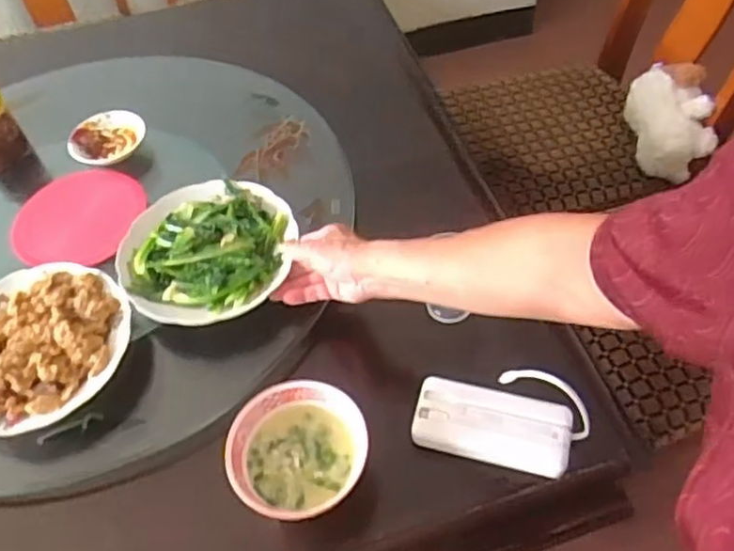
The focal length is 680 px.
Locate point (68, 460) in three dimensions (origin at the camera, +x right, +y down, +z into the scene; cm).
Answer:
(-31.0, 19.1, 72.5)

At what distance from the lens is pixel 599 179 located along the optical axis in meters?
1.374

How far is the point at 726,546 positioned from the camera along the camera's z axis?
0.236m

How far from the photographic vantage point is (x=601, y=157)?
1.415m

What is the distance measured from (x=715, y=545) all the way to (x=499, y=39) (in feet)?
9.038

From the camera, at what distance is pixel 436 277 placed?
0.587 meters

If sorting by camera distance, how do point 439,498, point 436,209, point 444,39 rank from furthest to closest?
1. point 444,39
2. point 436,209
3. point 439,498

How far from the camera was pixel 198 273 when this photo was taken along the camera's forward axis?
2.518ft

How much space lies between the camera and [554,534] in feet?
2.214

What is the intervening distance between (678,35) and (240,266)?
1107mm

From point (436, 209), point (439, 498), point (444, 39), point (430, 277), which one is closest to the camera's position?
point (430, 277)

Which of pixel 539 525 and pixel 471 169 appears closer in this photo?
pixel 539 525

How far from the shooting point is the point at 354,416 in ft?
2.118

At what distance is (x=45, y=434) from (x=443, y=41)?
2.324 metres

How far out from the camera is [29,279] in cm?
79.7

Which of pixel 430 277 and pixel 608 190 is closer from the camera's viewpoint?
pixel 430 277

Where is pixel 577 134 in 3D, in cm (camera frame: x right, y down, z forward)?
(46.1, -30.8, 146.1)

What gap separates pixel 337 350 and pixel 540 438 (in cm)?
27.4

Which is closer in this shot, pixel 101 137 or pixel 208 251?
pixel 208 251

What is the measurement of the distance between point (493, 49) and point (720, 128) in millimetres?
1641

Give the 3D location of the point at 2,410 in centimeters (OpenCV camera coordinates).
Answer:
(-36.6, 13.5, 70.1)

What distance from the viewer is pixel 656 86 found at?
1.359 metres

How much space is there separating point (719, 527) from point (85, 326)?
660mm
